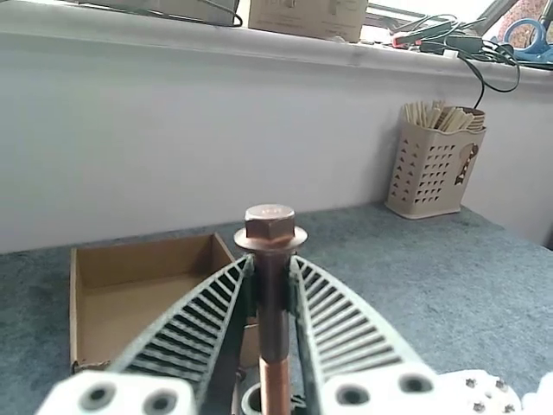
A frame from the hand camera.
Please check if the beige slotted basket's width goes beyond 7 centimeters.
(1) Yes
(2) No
(1)

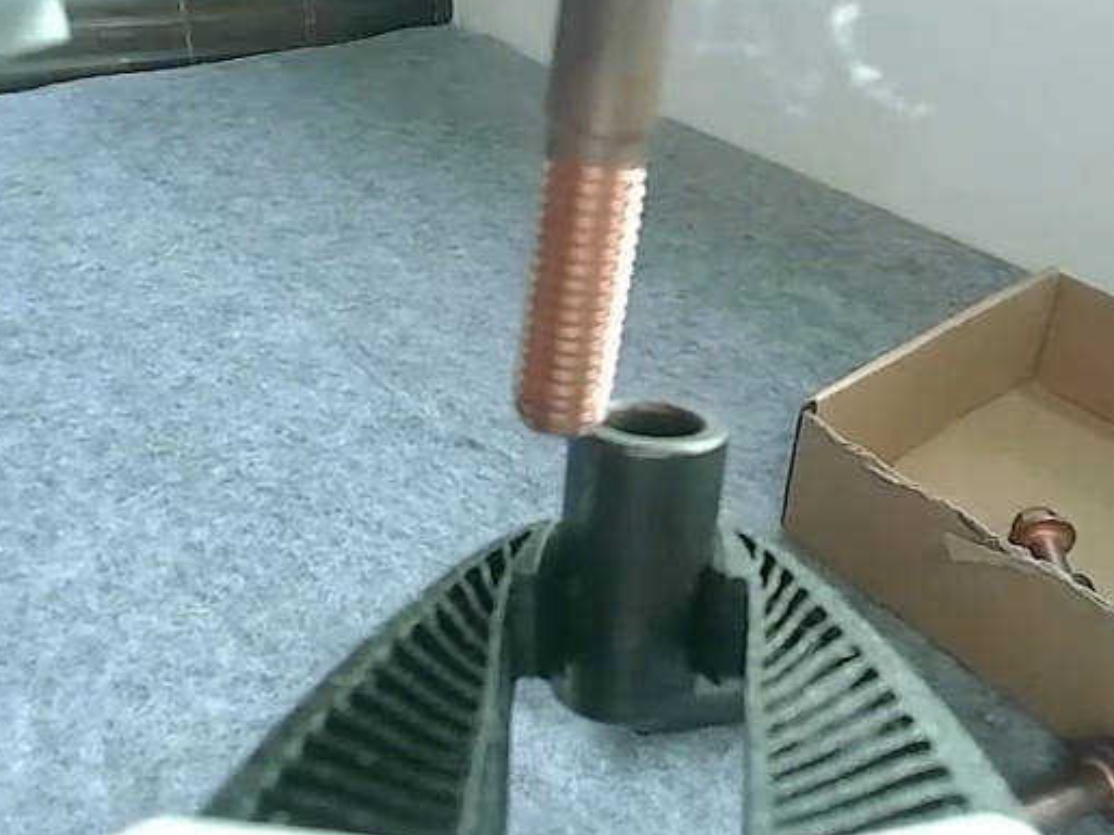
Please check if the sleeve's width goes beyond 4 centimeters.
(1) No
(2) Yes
(1)

